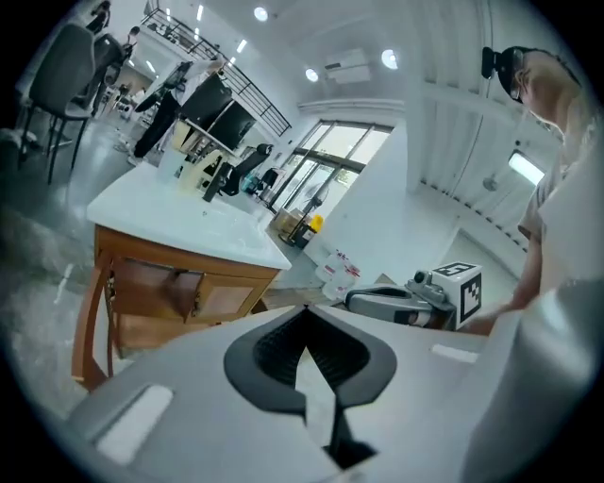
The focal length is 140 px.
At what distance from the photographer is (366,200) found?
2855 mm

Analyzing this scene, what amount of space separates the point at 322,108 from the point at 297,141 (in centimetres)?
167.0

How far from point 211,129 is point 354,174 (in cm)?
346.4

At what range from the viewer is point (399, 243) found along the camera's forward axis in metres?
2.31

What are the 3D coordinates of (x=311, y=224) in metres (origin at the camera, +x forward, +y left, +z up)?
(3.444, -0.217, 0.352)

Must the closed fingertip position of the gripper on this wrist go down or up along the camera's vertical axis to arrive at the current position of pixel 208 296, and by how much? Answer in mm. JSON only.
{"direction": "down", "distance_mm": 139}

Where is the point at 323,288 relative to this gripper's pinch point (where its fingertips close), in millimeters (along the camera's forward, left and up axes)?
(2021, -306, -718)

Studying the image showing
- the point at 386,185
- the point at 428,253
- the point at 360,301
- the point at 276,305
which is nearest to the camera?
the point at 360,301

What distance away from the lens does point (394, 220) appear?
2.46 metres

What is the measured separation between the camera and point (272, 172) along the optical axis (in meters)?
4.87

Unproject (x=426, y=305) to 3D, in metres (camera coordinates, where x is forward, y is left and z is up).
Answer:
(0.151, -0.170, -0.093)

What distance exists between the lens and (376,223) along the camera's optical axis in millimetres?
2639

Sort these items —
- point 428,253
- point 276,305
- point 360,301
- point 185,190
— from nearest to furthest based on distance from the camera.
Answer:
point 360,301 < point 185,190 < point 276,305 < point 428,253

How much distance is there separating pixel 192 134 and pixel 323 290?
2.39 meters

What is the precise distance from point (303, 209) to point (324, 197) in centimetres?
68.5

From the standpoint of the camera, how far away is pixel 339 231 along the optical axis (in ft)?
9.87

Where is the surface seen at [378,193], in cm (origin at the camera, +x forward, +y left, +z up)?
(273.4, -159.8, 94.2)

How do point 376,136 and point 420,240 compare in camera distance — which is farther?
point 376,136

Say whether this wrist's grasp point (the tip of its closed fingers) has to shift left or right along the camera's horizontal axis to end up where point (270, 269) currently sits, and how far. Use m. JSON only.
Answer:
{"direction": "left", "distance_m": 0.130}

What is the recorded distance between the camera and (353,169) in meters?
3.60

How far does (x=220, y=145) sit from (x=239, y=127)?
0.50m

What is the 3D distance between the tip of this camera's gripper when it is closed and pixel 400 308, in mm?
131

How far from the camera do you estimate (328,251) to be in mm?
2864

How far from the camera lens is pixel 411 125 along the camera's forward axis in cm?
123.3

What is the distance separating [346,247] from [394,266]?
97.0 cm

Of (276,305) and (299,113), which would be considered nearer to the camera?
(276,305)

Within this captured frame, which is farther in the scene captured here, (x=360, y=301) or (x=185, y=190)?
(x=185, y=190)
